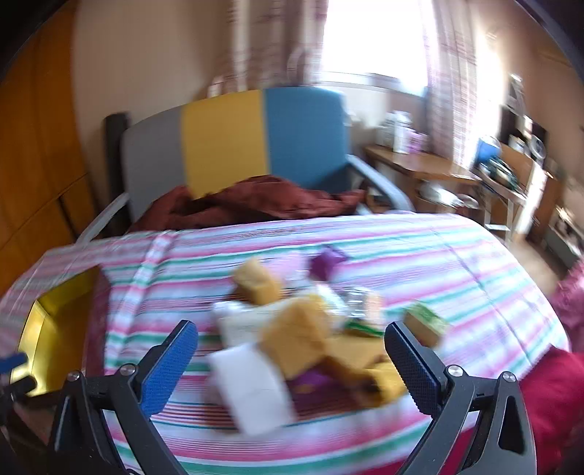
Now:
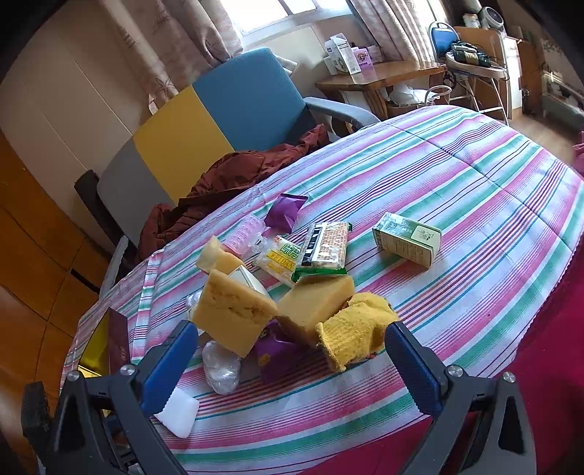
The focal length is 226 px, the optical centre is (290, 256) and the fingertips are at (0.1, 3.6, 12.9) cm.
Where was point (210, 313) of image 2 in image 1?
[281, 336]
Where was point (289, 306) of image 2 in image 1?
[335, 349]
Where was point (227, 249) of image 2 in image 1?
[267, 274]
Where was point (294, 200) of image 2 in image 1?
[338, 257]
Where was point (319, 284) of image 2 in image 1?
[363, 338]
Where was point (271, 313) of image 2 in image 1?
[323, 350]
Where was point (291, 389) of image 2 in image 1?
[314, 417]
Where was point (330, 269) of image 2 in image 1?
[371, 329]
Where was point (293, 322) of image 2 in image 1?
[340, 363]
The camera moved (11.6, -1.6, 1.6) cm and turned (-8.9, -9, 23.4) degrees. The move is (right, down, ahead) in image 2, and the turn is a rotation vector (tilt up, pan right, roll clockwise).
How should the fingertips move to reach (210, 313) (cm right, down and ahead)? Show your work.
In image 1: (281, 336)
Lens distortion: small
Without the rotation = (281, 336) rotated by (8.9, 9, -23.4) degrees = (340, 290)
Disparity in x = 340 - 210 = 130 px
Pixels from centre = 340 - 290 = 50 px
Depth = (focal length * move right - pixels from centre * move ahead) / disparity = (226 * 11.6 - 50 * 1.6) / 130 = (2621.6 - 80) / 130 = 2541.6 / 130 = 19.6 cm
Right of the camera ~ -7.4 cm
Down from the camera ~ 5.3 cm
Offset = (right, down, depth) - fingertips = (-7.4, 5.3, 19.6) - (0.1, 3.6, 12.9) = (-7.5, 1.7, 6.7) cm
Between the fingers? no
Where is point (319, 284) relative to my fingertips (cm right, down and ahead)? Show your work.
In image 1: (363, 338)
Lens distortion: too large to triangulate
Estimated depth ~ 21.1 cm
Right of the camera = (x - centre x) * depth / focal length = (319 - 290) * 21.1 / 226 = 2.7 cm
Down from the camera = (y - centre y) * depth / focal length = (284 - 256) * 21.1 / 226 = 2.6 cm
Offset = (right, down, depth) - fingertips = (2.7, 2.6, 21.1) - (0.1, 3.6, 12.9) = (2.6, -1.0, 8.2) cm
Between the fingers? no
